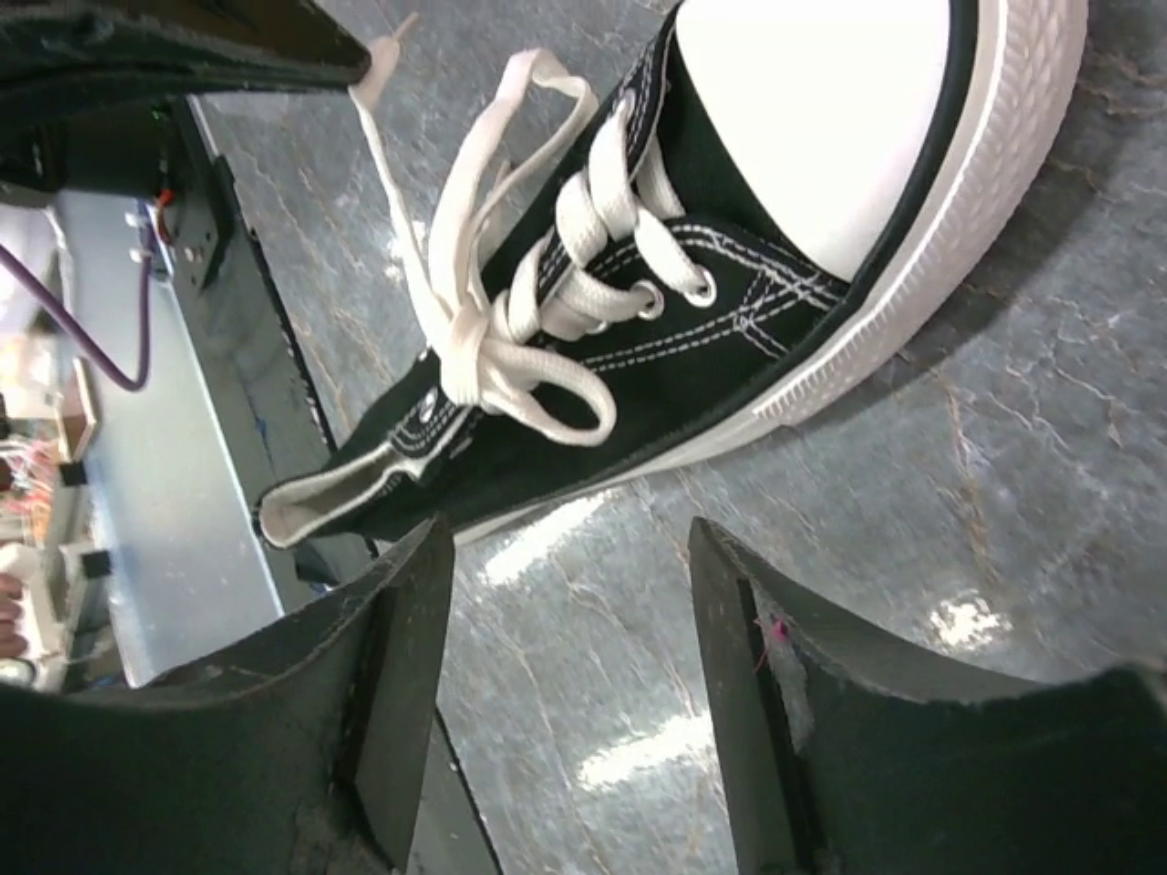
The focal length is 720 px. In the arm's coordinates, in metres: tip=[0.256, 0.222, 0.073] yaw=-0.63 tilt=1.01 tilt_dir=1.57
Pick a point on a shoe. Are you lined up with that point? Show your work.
Shoe: at (792, 181)
Going straight down, the gripper lands at: (733, 494)
Error right in the image ≈ 0.038 m
Error up in the image ≈ 0.070 m
Image right, in the arm's axes = (cos(yaw), sin(yaw)) = (cos(-0.63), sin(-0.63)) = (0.808, -0.589)
Image up, in the arm's axes = (-sin(yaw), cos(yaw)) = (0.589, 0.808)
Move = error right × image right + error up × image up = 0.038 × (0.808, -0.589) + 0.070 × (0.589, 0.808) = (0.072, 0.034) m
Goal = tip + move = (0.256, 0.222) + (0.072, 0.034) = (0.328, 0.256) m
Length of the move = √(0.072² + 0.034²) = 0.080 m
Lined up (within 0.02 m)? 0.080 ≥ 0.02, so no
